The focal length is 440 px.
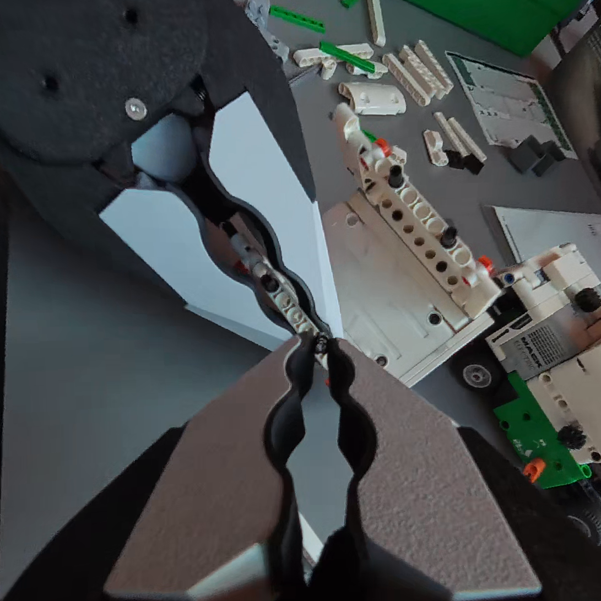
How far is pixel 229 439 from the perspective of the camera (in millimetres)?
89

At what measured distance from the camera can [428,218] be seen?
0.183m

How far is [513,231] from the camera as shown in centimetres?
37.8

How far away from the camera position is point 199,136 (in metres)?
0.174

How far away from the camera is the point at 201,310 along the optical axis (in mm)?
175

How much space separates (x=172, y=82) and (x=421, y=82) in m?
0.342

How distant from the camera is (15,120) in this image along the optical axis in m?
0.147

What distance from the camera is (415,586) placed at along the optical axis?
57mm

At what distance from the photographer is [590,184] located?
495 mm

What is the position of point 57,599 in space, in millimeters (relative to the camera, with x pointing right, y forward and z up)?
(-35, 58, -43)

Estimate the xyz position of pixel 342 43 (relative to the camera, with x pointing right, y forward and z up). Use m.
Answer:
(0.037, 0.422, 0.206)

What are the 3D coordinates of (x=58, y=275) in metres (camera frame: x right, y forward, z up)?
(-0.111, 0.217, 0.008)

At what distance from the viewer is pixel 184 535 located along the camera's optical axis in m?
0.067
